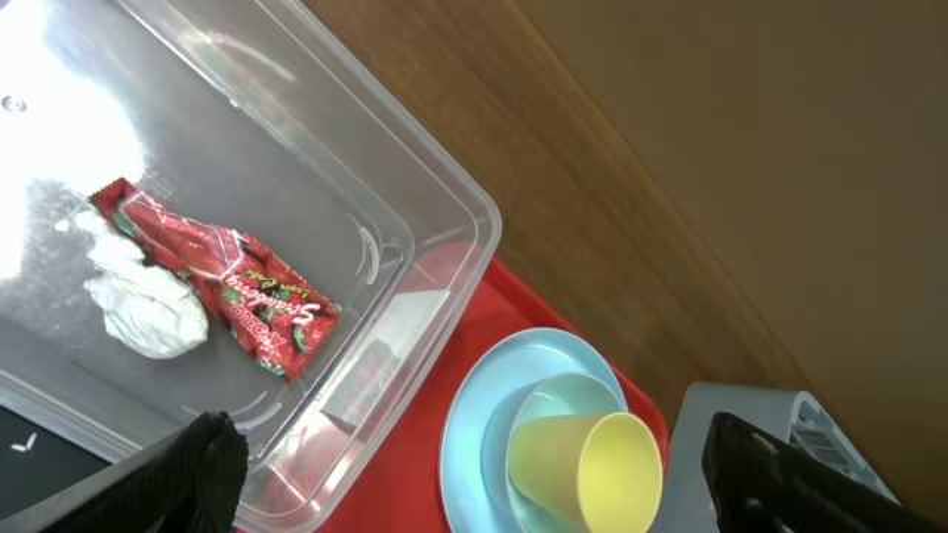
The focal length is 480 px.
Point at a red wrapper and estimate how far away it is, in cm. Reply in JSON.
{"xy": [264, 302], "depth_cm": 27.1}
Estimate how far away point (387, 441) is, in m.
0.309
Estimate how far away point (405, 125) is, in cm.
24.3
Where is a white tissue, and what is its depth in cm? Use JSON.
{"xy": [156, 319], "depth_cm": 22.4}
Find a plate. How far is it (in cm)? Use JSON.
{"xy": [541, 353], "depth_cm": 38.5}
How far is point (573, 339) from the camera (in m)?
0.392
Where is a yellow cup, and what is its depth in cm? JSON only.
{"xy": [584, 456], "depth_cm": 27.7}
